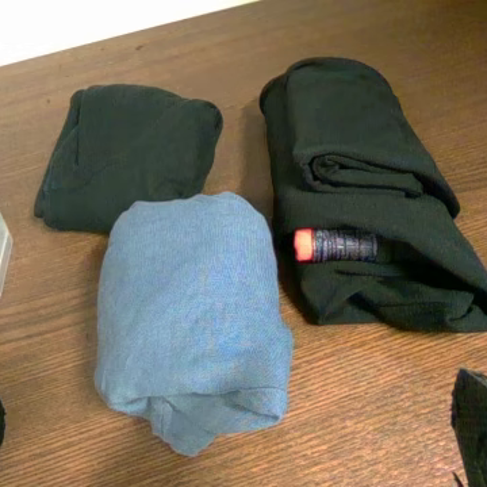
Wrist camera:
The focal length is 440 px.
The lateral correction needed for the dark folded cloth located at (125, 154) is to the left.
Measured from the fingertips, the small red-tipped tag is 16.4 cm away.
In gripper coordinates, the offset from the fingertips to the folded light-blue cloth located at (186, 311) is 1.1 cm left, 3.7 cm down and 9.1 cm forward.
